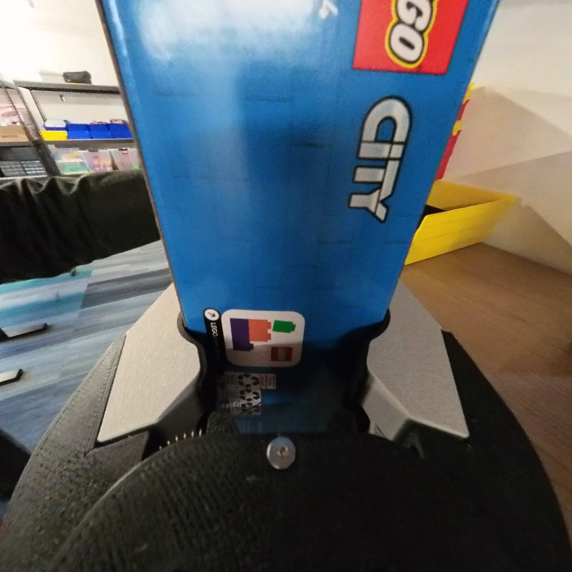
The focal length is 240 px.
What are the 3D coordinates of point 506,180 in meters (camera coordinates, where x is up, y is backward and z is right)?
(0.225, -0.512, 0.470)

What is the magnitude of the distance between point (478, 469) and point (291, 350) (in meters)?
0.06

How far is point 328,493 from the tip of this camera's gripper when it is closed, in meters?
0.12

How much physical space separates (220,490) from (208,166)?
0.226ft

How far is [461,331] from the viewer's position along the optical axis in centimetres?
32.2

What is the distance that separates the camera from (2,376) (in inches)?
60.71

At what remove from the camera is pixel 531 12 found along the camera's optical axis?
424 mm

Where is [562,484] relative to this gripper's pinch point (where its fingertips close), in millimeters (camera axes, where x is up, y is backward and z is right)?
(-166, -32, 215)

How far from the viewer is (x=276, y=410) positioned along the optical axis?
11.1 cm

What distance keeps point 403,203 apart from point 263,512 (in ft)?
0.24

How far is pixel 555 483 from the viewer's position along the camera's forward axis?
186 millimetres

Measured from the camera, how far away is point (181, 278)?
0.247 ft

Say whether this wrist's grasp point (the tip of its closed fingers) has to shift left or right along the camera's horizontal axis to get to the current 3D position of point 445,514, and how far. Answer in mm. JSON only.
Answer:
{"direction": "right", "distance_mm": 30}

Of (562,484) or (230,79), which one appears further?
(562,484)

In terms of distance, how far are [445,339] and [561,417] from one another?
0.900 feet

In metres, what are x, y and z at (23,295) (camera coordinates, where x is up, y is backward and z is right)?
(-0.088, -2.324, -2.546)

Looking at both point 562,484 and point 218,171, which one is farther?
point 562,484

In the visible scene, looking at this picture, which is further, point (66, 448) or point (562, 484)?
point (562, 484)

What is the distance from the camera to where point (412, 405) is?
0.205 ft

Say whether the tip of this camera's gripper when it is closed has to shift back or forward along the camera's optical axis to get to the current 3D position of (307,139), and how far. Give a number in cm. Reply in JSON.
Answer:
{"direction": "back", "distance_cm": 9.8}

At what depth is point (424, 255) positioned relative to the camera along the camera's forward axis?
474 mm

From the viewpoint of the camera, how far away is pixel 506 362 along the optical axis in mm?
281

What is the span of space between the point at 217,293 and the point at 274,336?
0.03 metres

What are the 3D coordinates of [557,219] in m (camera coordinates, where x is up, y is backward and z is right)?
(0.127, -0.459, 0.519)

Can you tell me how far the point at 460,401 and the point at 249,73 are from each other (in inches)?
3.64
